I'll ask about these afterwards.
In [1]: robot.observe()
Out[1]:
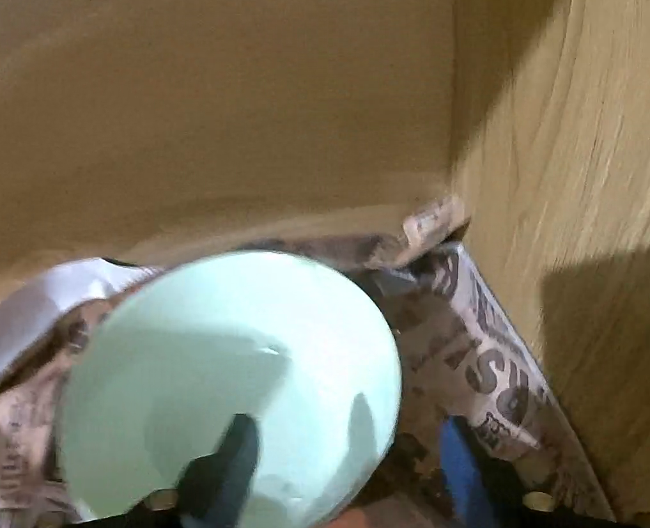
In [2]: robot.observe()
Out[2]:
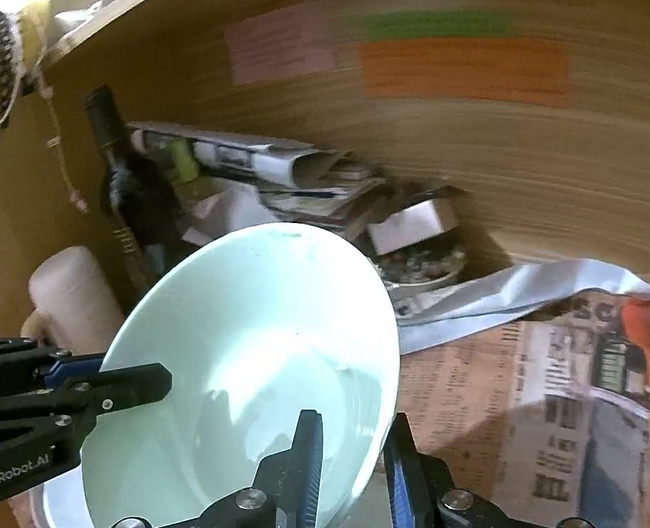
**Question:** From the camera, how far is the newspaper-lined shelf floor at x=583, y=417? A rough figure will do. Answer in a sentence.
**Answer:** It's roughly 24cm from the lens.

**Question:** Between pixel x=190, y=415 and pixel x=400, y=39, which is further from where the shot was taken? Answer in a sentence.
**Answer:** The more distant is pixel x=400, y=39.

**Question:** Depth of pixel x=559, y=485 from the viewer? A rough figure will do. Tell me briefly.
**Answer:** 20cm or so.

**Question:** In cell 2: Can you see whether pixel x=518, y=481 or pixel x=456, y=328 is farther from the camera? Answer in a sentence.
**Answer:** I think pixel x=456, y=328.

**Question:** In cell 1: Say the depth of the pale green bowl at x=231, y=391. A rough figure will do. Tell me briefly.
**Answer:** Somewhere near 19cm.

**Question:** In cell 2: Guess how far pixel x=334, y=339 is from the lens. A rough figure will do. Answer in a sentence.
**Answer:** The camera is 16cm from pixel x=334, y=339.

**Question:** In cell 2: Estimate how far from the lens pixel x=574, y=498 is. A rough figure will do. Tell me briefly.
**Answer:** About 19cm.

